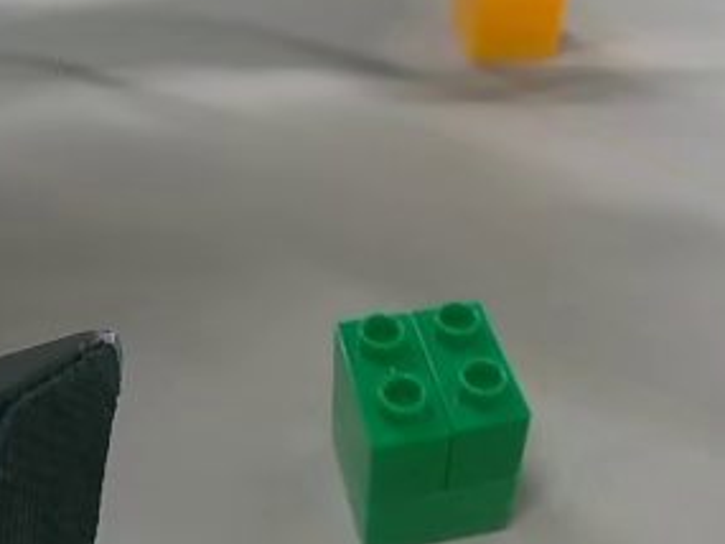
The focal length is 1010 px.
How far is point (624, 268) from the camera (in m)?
0.257
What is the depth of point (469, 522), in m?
0.196
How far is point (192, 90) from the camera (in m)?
0.308
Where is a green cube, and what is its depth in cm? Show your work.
Pixel: (482, 397)
Edge pixels: (459, 303), (494, 480)
Size in pixels = √((494 - 459)² + (480 - 303)²) = 180 px
Real size ≈ 3.4 cm
Distance from the camera = focal length × real size / size in pixels = 1010 × 3.4 / 180 = 19.1 cm
